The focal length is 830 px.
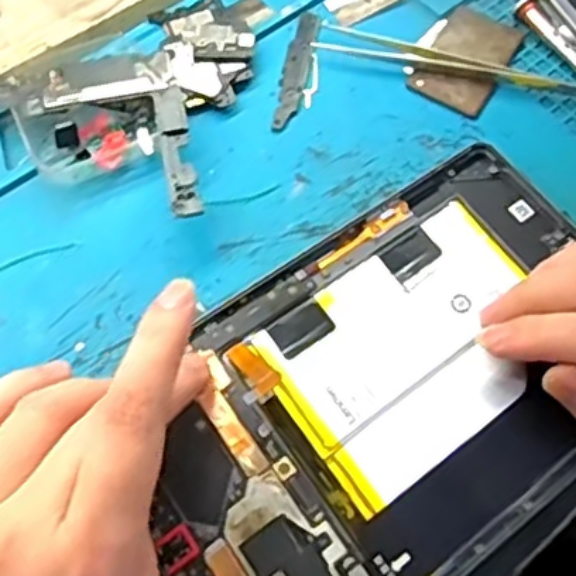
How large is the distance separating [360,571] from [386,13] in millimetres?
255

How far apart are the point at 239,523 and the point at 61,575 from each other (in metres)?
0.077

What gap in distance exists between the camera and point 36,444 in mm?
261

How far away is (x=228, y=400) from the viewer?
0.317m

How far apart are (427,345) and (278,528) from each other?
85mm

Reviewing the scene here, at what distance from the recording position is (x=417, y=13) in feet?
1.314

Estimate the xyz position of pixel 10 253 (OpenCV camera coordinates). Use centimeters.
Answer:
(-11.2, -1.5, 34.6)

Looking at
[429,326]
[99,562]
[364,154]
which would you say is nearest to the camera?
[99,562]

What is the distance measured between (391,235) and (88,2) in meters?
0.200

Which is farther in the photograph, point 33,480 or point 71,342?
point 71,342

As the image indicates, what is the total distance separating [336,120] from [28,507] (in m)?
0.210

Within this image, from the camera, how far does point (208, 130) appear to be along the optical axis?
0.369m

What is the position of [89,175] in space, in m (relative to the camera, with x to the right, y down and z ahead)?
(-0.085, -0.049, 0.359)

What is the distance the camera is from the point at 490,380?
315mm

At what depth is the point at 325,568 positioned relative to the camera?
293 mm

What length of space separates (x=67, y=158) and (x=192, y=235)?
2.54 inches

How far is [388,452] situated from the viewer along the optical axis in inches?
12.14

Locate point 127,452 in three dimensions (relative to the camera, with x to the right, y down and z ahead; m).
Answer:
(-0.045, 0.045, 0.247)

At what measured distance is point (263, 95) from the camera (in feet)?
1.242

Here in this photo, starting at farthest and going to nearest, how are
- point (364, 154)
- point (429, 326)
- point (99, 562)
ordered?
point (364, 154), point (429, 326), point (99, 562)

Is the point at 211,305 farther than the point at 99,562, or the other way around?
the point at 211,305

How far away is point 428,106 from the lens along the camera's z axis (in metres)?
0.376

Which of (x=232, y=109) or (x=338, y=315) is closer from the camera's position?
(x=338, y=315)
